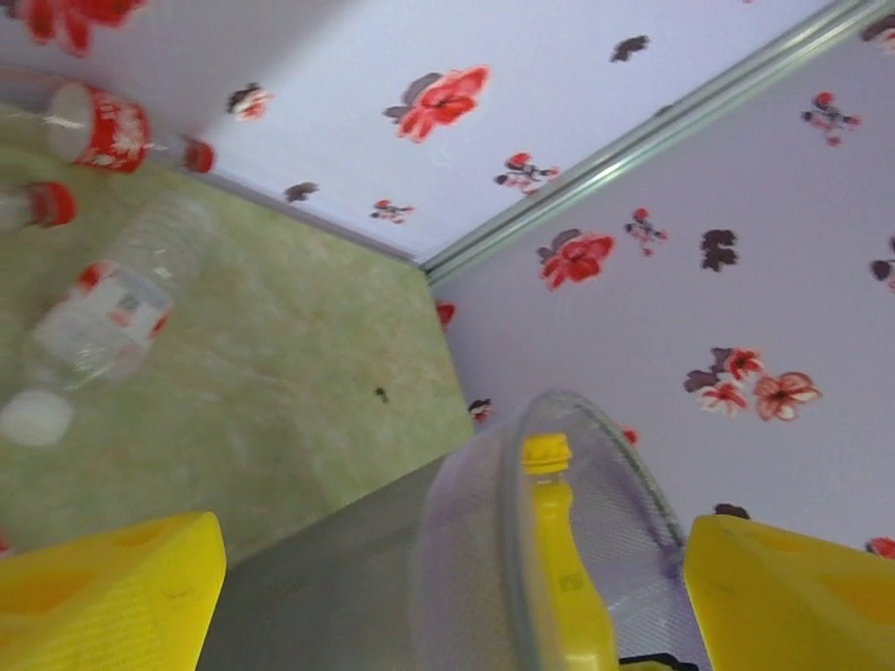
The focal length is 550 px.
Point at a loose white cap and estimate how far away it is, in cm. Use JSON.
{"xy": [35, 418], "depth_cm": 31.1}
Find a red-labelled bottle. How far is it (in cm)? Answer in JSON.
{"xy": [98, 127], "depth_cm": 41.8}
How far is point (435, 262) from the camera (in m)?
0.916
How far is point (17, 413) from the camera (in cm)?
30.9
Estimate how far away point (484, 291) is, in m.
0.894
